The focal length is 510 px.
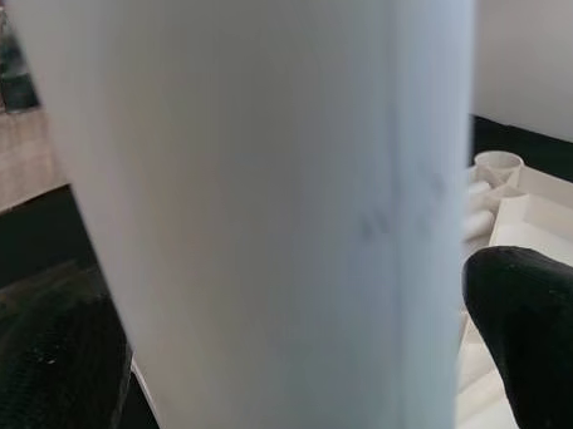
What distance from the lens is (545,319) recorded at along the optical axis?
75 mm

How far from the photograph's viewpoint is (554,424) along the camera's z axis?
0.240 ft

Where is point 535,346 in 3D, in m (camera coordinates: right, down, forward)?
(0.037, 0.020, 0.077)

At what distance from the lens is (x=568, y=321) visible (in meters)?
0.071

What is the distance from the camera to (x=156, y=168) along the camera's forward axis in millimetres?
61

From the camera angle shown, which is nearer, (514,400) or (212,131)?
(212,131)

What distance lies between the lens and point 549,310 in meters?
0.074

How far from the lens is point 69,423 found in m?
0.066

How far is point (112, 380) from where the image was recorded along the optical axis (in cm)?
7.7

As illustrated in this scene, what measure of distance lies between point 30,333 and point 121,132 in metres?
0.032

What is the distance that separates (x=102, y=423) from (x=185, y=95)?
0.049 meters

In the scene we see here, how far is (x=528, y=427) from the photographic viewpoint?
0.266ft

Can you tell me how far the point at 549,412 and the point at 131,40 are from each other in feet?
0.248

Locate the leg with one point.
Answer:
(268, 164)

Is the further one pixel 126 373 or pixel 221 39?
pixel 126 373

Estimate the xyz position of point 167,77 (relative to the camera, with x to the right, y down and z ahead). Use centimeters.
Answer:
(-1.3, -1.5, 5.5)
